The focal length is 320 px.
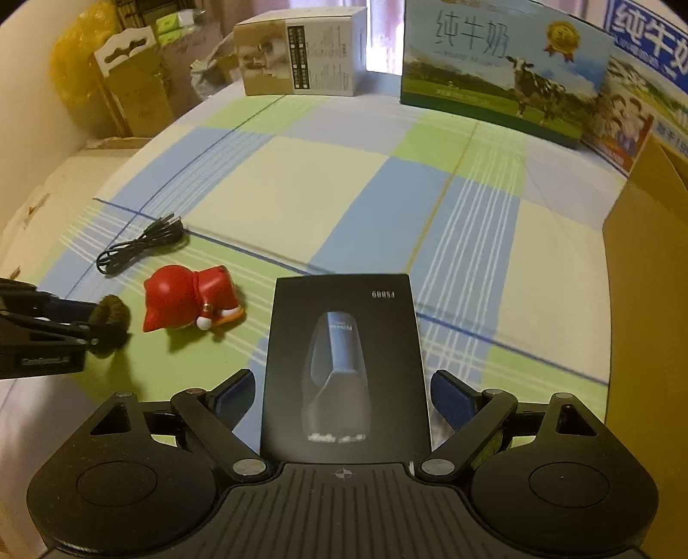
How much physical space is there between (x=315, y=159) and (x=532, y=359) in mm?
284

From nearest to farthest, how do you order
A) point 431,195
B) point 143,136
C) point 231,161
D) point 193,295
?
point 193,295 → point 431,195 → point 231,161 → point 143,136

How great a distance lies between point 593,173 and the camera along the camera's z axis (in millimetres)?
320

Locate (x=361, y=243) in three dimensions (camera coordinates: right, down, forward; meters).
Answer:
(0.015, -0.044, 0.258)

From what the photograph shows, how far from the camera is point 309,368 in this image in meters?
0.13

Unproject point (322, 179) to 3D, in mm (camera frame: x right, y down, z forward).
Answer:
(-21, -116, 305)

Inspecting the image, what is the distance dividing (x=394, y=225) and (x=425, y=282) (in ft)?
0.20

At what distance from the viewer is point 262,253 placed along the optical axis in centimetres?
25.7

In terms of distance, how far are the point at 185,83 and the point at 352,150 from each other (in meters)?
0.94

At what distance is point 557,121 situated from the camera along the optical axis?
12.86 inches

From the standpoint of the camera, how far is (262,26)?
331mm

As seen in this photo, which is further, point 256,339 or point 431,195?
point 431,195

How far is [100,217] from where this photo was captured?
0.999 ft

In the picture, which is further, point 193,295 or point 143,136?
point 143,136

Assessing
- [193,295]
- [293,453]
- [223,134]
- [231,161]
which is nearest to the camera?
[293,453]

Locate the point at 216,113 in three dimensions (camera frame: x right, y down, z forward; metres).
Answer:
(-0.197, -0.285, 0.415)

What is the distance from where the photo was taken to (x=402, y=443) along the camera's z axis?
11.7 centimetres

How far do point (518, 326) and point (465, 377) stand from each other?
2.39 inches

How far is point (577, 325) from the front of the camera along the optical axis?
20.8 centimetres

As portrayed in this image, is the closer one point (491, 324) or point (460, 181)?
point (491, 324)

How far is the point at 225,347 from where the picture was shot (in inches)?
8.36

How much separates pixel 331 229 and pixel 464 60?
0.991 ft

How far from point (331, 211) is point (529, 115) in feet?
1.07
